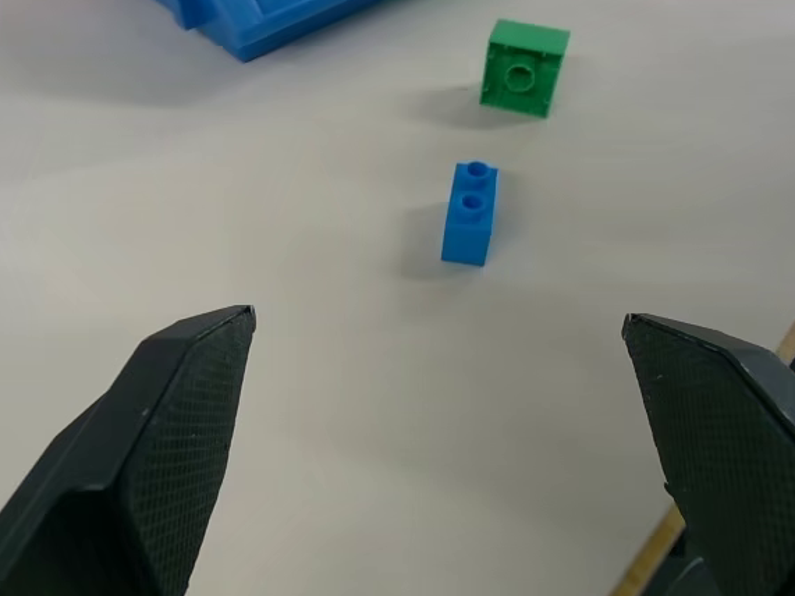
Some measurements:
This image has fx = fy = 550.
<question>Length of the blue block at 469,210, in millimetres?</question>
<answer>38 millimetres end to end.</answer>
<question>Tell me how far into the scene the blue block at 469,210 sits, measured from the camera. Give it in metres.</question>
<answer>Roughly 0.181 metres.</answer>
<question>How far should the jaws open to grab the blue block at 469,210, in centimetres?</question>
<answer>I'd estimate 1.6 centimetres.</answer>
